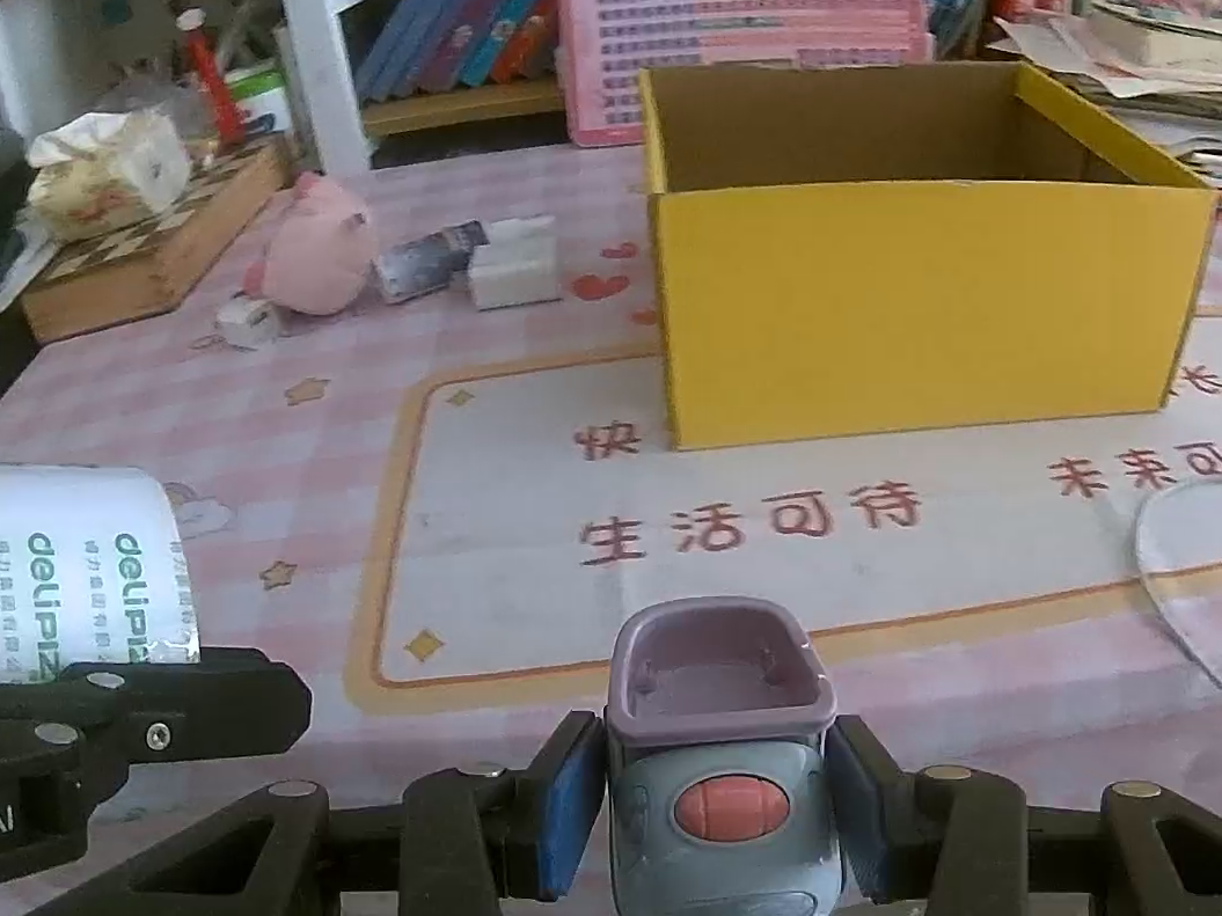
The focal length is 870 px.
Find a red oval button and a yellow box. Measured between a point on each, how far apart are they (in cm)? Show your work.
Red oval button: pixel (724, 800), depth ≈ 11.9 cm
Yellow box: pixel (924, 316), depth ≈ 33.3 cm
Gap across the image ≈ 14.9 cm
Depth gap = 33.3 − 11.9 = 21.4 cm
Straight-line distance = √(gap across the image² + depth gap²) = √(14.9² + 21.4²) = 26.1 cm
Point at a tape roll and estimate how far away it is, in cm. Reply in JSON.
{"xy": [73, 576], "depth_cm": 12.6}
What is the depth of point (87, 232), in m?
0.536
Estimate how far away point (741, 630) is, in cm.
14.2
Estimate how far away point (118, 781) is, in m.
0.111
